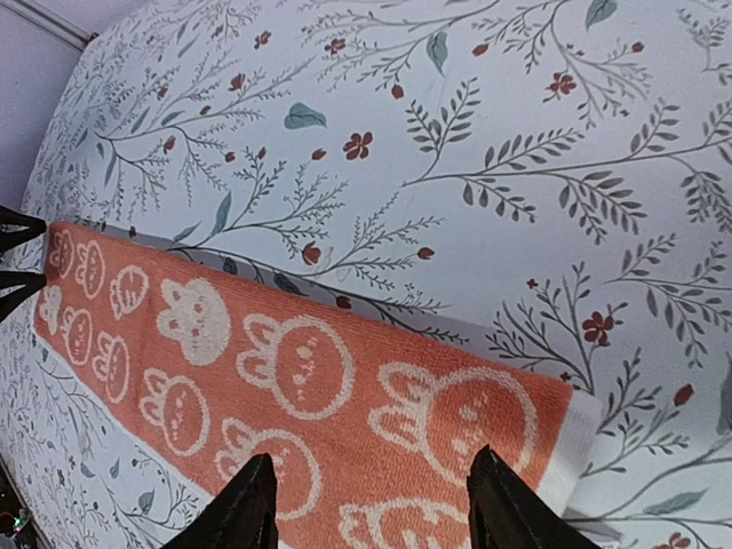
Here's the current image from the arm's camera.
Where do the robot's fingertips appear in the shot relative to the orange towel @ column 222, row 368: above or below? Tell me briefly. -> In the shot, the robot's fingertips are below the orange towel @ column 222, row 368.
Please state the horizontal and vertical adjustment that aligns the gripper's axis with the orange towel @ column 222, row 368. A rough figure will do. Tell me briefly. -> Go 0.08 meters to the left and 0.04 meters down.
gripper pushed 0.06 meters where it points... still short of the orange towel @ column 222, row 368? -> Yes
